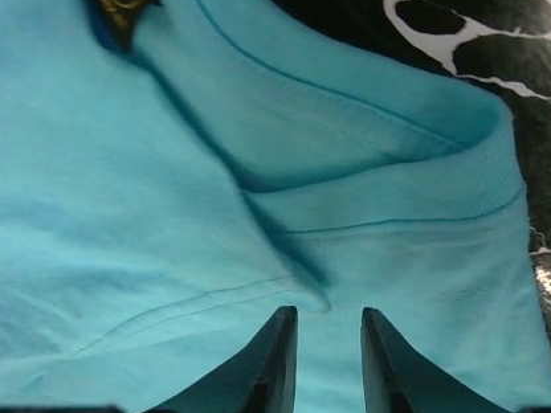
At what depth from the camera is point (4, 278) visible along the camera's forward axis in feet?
0.653

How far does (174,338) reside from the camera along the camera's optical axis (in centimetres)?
20.2

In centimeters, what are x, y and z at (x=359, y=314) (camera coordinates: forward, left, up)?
(16.8, -2.8, -3.6)

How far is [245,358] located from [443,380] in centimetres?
4.0

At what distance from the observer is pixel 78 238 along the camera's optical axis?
0.174 meters

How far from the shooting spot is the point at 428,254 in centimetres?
13.9

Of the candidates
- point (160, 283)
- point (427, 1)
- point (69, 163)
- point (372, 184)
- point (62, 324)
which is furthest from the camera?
point (62, 324)

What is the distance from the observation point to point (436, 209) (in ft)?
0.413

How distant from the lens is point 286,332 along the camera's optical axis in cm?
12.4

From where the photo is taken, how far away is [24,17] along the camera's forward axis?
12.4cm

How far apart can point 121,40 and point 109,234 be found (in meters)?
0.069

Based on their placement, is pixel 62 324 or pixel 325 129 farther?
pixel 62 324

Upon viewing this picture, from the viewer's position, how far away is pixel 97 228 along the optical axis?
0.549ft

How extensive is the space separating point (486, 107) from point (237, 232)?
0.244 feet

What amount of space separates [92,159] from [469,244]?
0.105 metres

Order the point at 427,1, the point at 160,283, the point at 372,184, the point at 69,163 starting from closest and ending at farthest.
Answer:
1. the point at 427,1
2. the point at 372,184
3. the point at 69,163
4. the point at 160,283

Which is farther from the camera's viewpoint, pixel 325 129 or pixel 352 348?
pixel 352 348

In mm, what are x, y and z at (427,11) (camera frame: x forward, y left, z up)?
(107, -31, 40)

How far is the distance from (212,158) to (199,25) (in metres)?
0.036

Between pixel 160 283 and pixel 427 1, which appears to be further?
pixel 160 283

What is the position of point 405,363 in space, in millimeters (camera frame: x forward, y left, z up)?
(97, -25, -30)

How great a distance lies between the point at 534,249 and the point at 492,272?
13mm

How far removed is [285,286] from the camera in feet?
0.528
